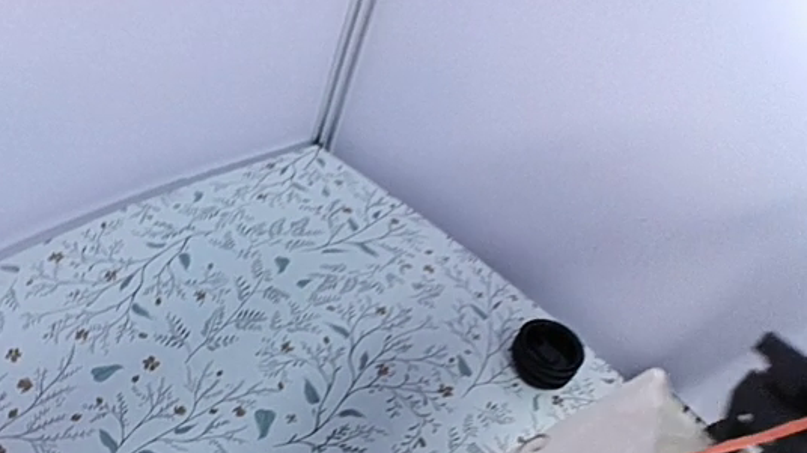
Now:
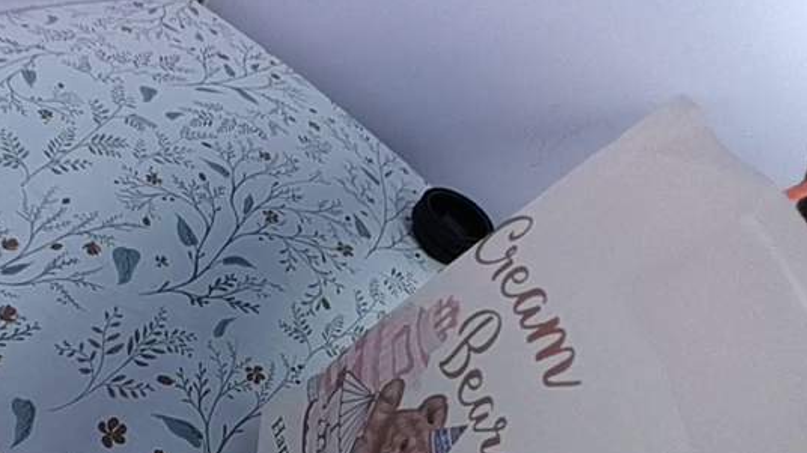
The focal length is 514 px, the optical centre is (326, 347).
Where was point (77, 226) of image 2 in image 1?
[228, 394]
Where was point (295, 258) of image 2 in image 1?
[400, 404]
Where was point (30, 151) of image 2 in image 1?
[191, 331]
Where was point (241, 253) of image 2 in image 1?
[355, 406]
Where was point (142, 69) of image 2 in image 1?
[276, 239]
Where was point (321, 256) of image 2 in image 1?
[423, 400]
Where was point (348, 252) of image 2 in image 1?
[448, 392]
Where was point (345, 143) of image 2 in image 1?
[457, 281]
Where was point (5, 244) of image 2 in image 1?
[176, 410]
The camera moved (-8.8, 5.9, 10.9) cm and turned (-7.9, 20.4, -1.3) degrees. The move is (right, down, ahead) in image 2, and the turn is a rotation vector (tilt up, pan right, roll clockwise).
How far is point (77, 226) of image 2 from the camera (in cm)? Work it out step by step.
Same point in image 1: (228, 394)
Lens distortion: too large to triangulate
Estimated depth ≈ 31.3 cm
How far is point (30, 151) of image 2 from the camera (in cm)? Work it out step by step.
Same point in image 1: (191, 331)
Lens distortion: too large to triangulate
Estimated depth ≈ 32.3 cm
